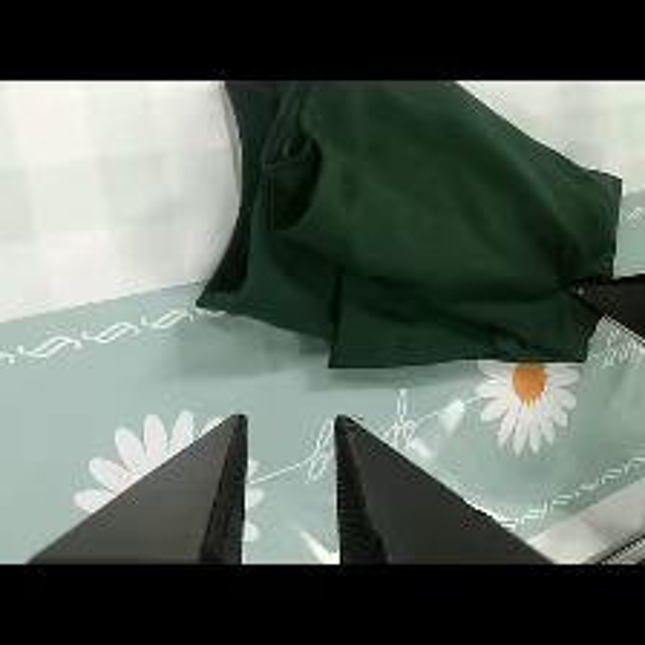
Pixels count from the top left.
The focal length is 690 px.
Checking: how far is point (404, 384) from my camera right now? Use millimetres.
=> about 501mm
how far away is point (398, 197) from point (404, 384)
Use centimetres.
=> about 13.3cm
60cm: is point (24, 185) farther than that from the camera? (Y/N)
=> N
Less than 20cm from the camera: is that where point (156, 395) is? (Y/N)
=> N
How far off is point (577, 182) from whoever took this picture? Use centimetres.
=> about 54.4cm
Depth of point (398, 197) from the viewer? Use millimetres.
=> about 470mm
